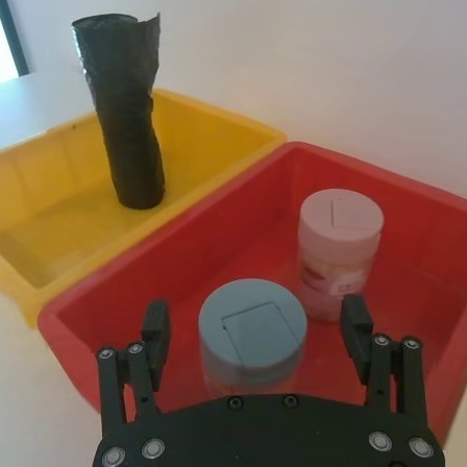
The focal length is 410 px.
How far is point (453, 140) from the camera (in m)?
0.33
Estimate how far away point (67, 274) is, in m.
0.23
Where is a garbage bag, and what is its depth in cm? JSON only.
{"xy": [118, 47], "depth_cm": 28.8}
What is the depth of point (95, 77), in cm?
30.2
